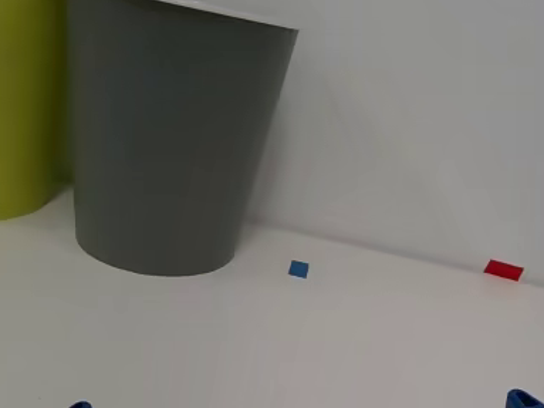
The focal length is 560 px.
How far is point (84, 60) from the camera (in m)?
0.429
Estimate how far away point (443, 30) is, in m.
0.579
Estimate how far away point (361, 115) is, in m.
0.623
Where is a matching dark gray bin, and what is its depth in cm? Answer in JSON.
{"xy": [168, 134], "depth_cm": 44.0}
